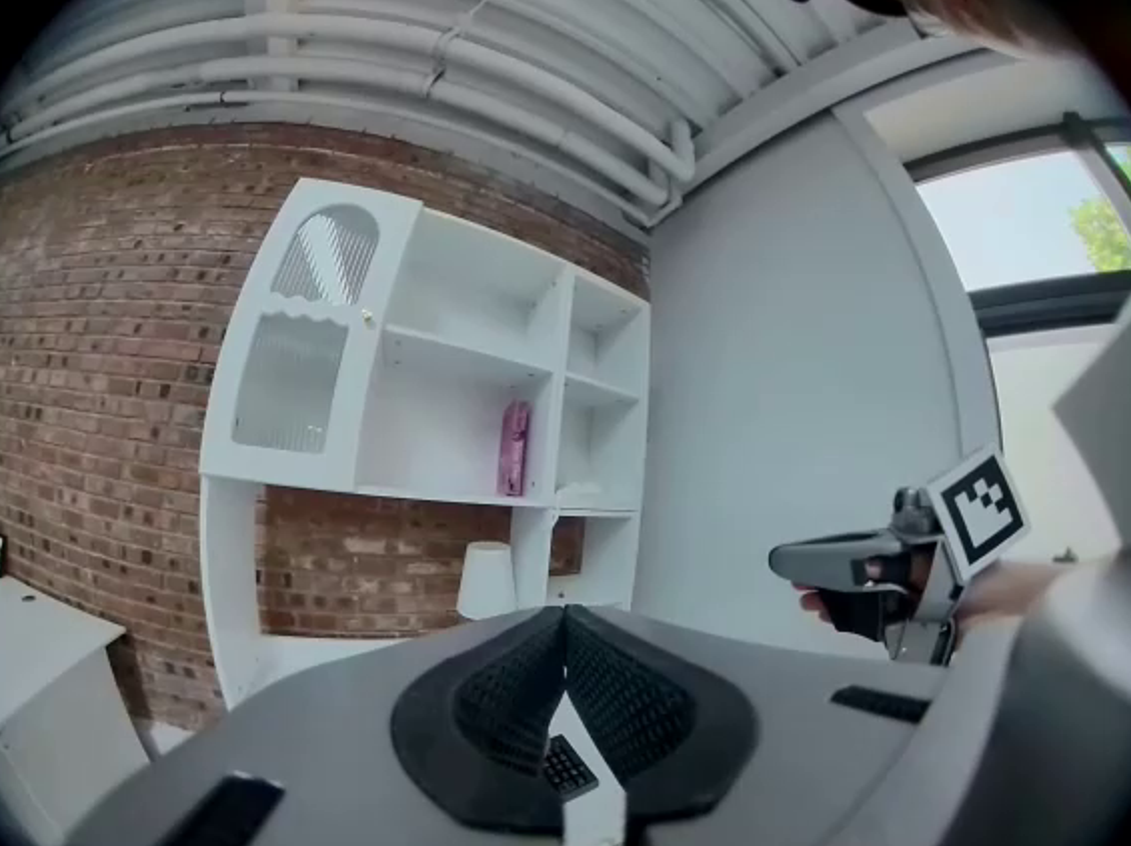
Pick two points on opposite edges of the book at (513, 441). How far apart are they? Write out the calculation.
Real size ≈ 24.0 cm
Opposite edges: (508, 496), (518, 401)
Size in pixels = √((518 − 508)² + (496 − 401)²) = 96 px
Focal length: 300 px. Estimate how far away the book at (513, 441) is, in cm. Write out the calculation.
Depth = focal length × real size / size in pixels = 300 × 24.0 / 96 = 75.0 cm
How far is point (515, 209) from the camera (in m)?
0.960
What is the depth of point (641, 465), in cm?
84.4
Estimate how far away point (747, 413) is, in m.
0.905
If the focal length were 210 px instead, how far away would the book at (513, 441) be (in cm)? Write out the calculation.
Depth = focal length × real size / size in pixels = 210 × 24.0 / 96 = 52.5 cm
